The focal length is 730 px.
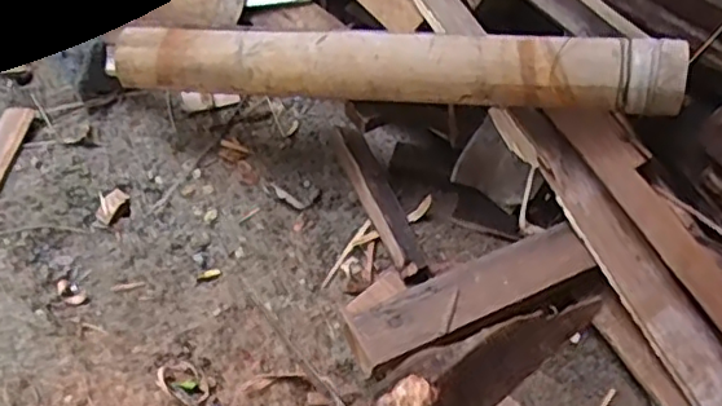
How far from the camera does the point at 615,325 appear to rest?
2.221 feet

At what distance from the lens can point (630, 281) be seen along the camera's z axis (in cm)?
66.0

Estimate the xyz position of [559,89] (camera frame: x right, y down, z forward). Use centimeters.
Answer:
(17.0, -9.7, 62.5)

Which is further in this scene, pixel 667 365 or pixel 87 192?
pixel 87 192

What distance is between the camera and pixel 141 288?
72.7 centimetres

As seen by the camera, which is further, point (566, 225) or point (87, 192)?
point (87, 192)

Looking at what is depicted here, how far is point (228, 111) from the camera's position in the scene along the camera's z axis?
822mm

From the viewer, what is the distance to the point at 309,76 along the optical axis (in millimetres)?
679

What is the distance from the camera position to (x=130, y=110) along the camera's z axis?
0.821m

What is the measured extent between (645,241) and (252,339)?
376 millimetres

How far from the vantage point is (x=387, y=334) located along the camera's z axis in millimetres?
619

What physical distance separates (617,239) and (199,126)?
17.96 inches

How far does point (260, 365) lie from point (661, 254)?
38.0 centimetres

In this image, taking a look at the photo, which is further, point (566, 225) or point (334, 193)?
point (334, 193)

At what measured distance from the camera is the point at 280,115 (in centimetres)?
82.8

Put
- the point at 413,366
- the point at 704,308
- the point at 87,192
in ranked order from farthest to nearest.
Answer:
the point at 87,192
the point at 704,308
the point at 413,366

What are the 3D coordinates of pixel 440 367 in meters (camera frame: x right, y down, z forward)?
(0.056, 0.116, 0.513)

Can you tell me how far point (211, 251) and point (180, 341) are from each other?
0.096 metres

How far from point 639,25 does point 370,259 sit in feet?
1.105

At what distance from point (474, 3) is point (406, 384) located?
1.349 feet

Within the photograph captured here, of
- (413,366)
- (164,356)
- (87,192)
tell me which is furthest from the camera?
(87,192)

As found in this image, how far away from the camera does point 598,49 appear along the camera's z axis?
0.619 meters

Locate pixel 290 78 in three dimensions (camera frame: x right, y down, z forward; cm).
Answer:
(-6.6, -11.7, 68.4)
